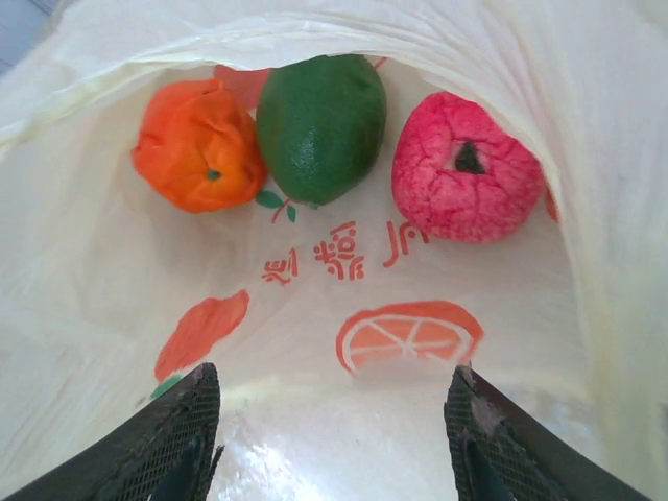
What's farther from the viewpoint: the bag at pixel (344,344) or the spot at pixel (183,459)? the bag at pixel (344,344)
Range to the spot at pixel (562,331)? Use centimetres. 18.5 centimetres
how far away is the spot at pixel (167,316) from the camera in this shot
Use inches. 10.5 inches
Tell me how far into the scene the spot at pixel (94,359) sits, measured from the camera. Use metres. 0.283 metres
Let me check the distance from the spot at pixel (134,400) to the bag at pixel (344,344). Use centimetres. 14.8 centimetres
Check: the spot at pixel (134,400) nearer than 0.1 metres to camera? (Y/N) N
